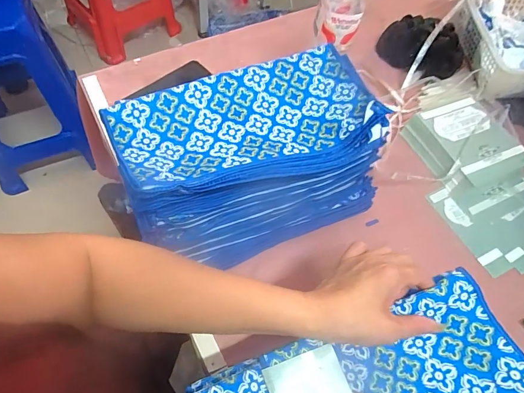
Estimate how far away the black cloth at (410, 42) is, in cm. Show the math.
Edges: (375, 48), (462, 48)
Real span: about 15.7 cm
Span in pixels = 462 - 375 = 87 px
Focal length: about 360 px
Depth = focal length * real span / span in pixels = 360 * 15.7 / 87 = 65.0 cm
